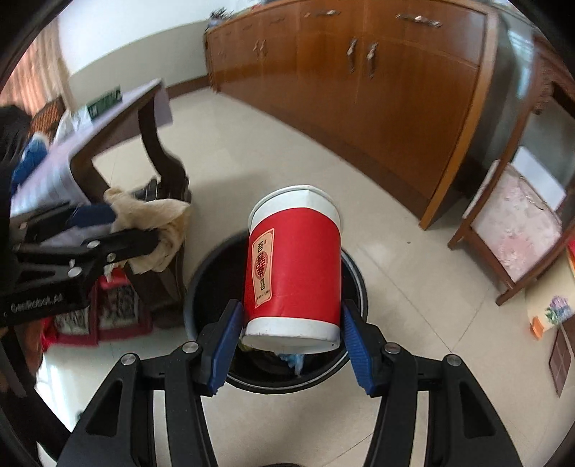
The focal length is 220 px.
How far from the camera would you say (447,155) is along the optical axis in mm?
450

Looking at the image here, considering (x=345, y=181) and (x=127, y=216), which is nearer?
(x=127, y=216)

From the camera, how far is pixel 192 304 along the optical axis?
10.46 inches

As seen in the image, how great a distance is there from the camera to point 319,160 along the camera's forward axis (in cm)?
87.6

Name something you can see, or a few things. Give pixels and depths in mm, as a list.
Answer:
- red paper cup [293, 269]: 97 mm

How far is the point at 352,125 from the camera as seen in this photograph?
70.8 cm

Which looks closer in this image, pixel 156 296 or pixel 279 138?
pixel 156 296

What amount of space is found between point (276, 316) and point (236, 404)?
1.408 ft

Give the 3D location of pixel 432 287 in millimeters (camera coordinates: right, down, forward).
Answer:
(403, 111, 522)

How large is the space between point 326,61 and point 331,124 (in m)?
0.277

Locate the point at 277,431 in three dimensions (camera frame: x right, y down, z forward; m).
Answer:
(-0.024, 0.379, 0.337)

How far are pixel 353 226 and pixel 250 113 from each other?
44.34 inches

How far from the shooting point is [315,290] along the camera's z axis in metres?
0.094

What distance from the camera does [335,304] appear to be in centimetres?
9.8

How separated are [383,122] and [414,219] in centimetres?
34.6

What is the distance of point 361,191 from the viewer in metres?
0.753

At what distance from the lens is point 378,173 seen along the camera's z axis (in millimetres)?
731

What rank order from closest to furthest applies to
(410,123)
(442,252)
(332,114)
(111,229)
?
1. (111,229)
2. (410,123)
3. (442,252)
4. (332,114)
